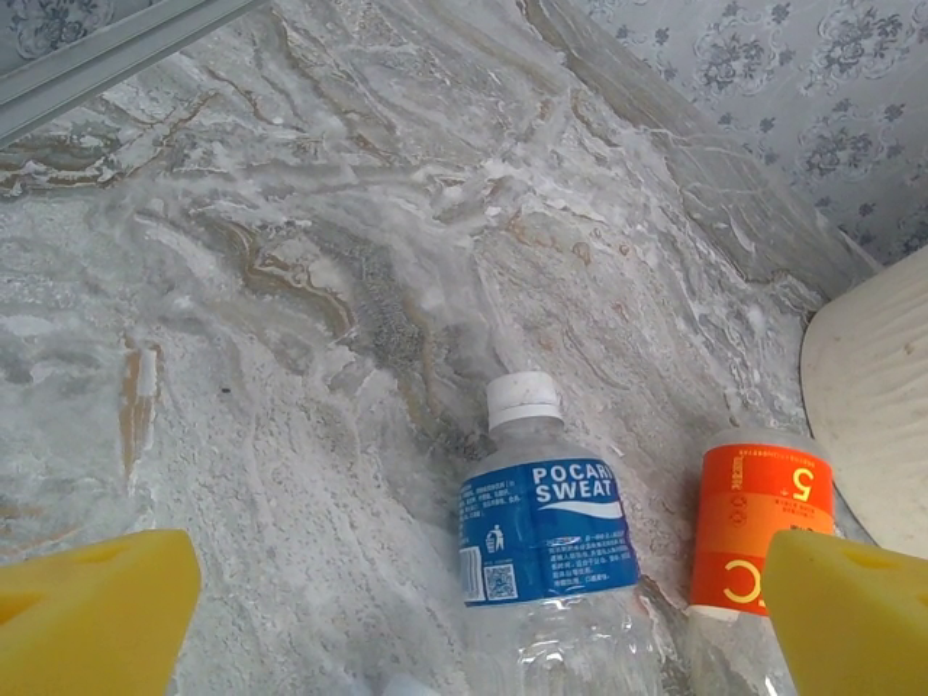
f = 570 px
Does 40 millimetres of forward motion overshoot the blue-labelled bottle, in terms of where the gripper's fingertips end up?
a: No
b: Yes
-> a
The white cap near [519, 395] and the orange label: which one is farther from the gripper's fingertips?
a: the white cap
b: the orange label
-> b
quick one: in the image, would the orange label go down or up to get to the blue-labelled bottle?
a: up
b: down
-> b
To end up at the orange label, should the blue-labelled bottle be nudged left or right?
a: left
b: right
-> b
